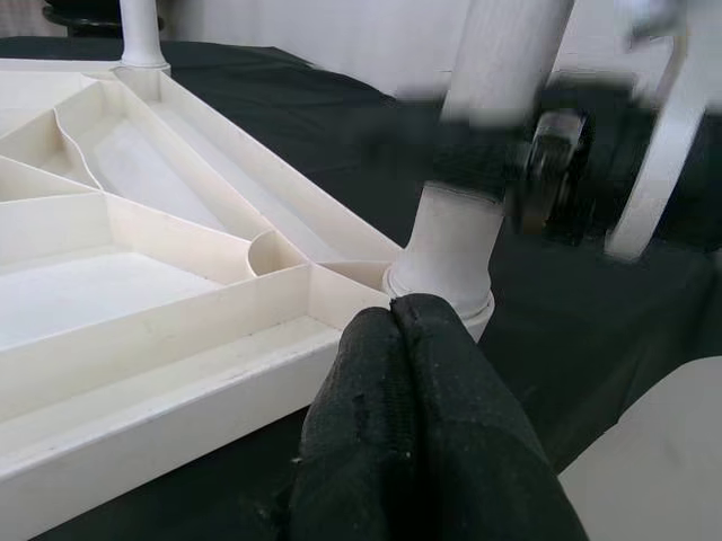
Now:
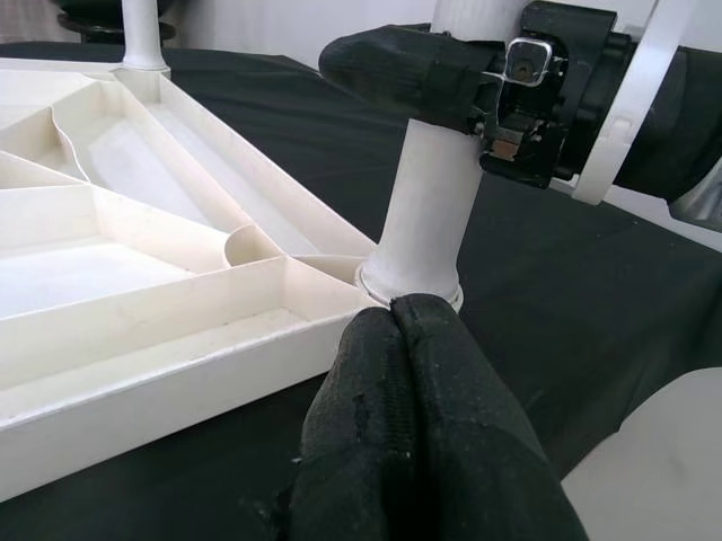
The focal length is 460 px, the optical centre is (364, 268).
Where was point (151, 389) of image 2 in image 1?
[192, 411]
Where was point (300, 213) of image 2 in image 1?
[316, 215]
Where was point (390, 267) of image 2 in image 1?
[419, 273]
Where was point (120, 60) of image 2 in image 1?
[118, 58]
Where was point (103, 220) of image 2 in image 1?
[117, 228]
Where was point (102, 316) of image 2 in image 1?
[131, 333]
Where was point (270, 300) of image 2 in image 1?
[295, 308]
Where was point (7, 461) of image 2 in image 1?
[52, 492]
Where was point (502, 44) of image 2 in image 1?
moved
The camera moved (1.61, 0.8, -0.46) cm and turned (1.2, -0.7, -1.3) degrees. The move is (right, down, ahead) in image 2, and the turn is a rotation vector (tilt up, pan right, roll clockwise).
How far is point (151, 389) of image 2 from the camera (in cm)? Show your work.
Match in image 1: (192, 411)
Lens distortion: small
Without the rotation = (192, 411) rotated by (-1.2, 0.7, 1.3) degrees = (194, 417)
Parallax in x = 194 - 151 = 43 px
Pixels from centre = 194 - 364 = -170 px
Depth = (focal length × move right - pixels from centre × move ahead) / parallax = (460 × 1.61 - (-170) × (-0.46)) / 43 = (740.6 - 78.2) / 43 = 662.4 / 43 = 15.4 cm
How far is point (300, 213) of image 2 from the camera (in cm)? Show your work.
Match in image 1: (316, 215)
Lens distortion: small
Without the rotation = (316, 215) rotated by (-1.2, 0.7, 1.3) degrees = (323, 224)
Parallax in x = 323 - 300 = 23 px
Pixels from centre = 323 - 364 = -41 px
Depth = (focal length × move right - pixels from centre × move ahead) / parallax = (460 × 1.61 - (-41) × (-0.46)) / 23 = (740.6 - 18.86) / 23 = 721.74 / 23 = 31.4 cm
